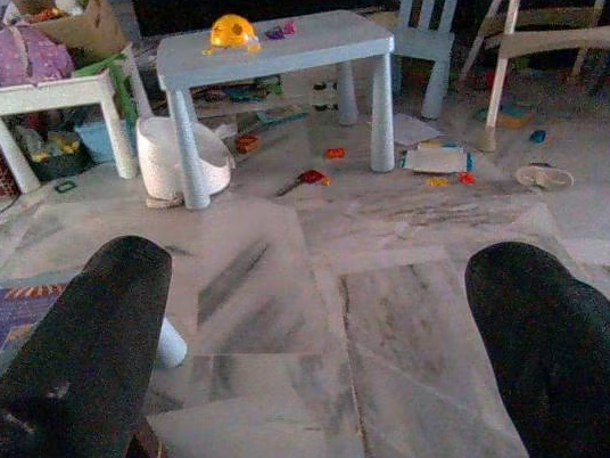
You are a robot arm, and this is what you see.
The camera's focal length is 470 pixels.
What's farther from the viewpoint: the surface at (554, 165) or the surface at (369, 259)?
Of the surface at (554, 165) and the surface at (369, 259), the one farther from the camera is the surface at (554, 165).
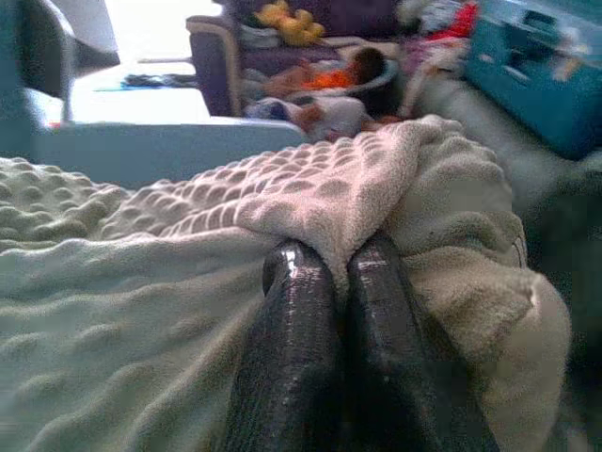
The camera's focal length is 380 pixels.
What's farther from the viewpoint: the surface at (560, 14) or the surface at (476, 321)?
Of the surface at (560, 14) and the surface at (476, 321), the one farther from the camera is the surface at (560, 14).
